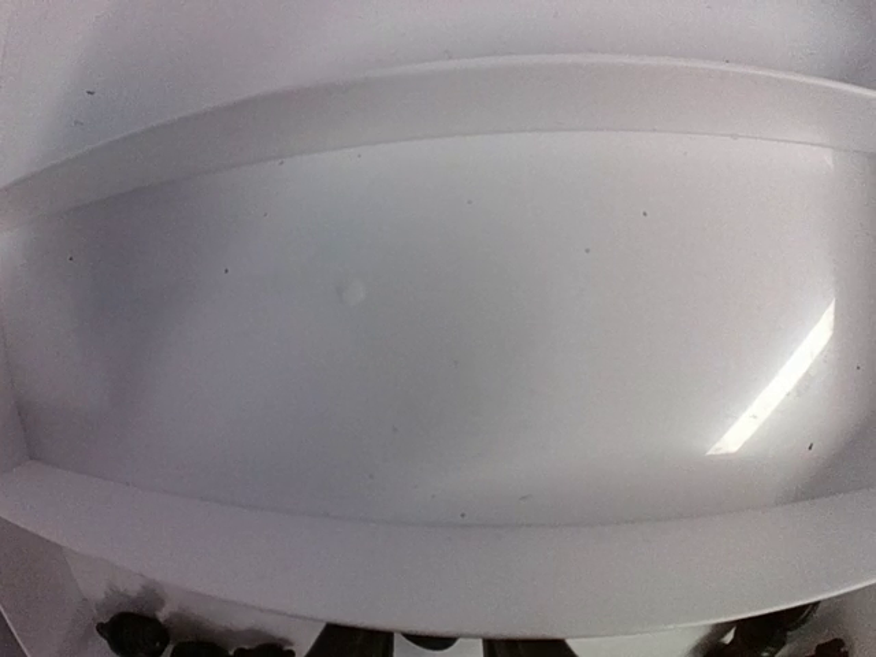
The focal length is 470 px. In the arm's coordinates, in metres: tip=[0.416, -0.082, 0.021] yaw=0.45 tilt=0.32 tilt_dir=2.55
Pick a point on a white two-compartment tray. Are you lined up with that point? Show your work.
White two-compartment tray: pixel (485, 348)
Going straight down, the gripper lands at: (440, 568)
Offset right in the image: about 0.009 m
Offset up in the image: about 0.050 m
Image right, in the arm's axes = (cos(yaw), sin(yaw)) = (cos(0.45), sin(0.45)) = (0.900, 0.435)
Image up, in the arm's axes = (-sin(yaw), cos(yaw)) = (-0.435, 0.900)
Move = offset right * image right + offset up * image up = 0.009 * (0.900, 0.435) + 0.050 * (-0.435, 0.900) = (-0.014, 0.049) m
Goal = tip + move = (0.416, -0.082) + (-0.014, 0.049) = (0.402, -0.033) m
Length of the move = sqrt((-0.014)^2 + 0.049^2) = 0.051 m
Lined up (within 0.02 m)? 0.051 >= 0.02, so no
